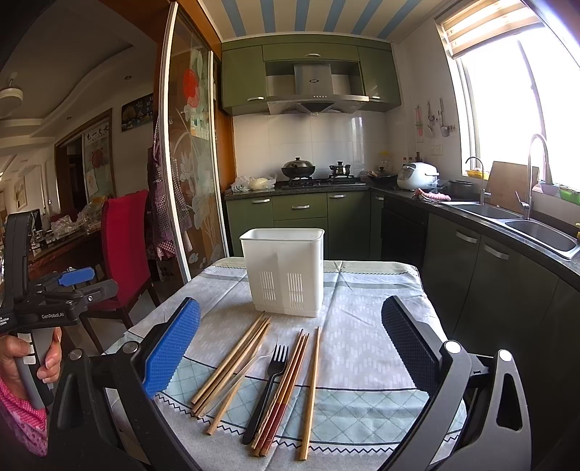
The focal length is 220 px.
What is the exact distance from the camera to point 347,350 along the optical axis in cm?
31.2

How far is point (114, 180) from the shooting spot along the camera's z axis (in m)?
2.288

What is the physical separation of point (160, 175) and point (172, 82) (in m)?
0.601

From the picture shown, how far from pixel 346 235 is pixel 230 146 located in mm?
1478

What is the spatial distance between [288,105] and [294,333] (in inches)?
80.92

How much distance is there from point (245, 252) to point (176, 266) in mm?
1318

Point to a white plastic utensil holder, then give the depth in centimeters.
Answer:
(284, 270), 38.1 centimeters

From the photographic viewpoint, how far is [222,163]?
1870 millimetres

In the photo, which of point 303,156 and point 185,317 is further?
point 303,156

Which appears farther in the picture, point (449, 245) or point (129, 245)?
point (129, 245)

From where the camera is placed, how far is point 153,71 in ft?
6.118

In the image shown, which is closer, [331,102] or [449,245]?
[449,245]

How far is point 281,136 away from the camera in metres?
2.191

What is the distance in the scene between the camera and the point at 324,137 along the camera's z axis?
219.2 cm

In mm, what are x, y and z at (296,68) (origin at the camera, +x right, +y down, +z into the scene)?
(84, -1654, 1696)

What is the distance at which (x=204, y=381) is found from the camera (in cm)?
26.4

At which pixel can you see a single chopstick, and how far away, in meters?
[312, 391], 0.240 meters

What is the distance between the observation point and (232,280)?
1.881ft

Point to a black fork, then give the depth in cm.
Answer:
(269, 384), 25.8 cm

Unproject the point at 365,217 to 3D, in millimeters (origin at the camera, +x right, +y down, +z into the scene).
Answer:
(692, -194, 1906)
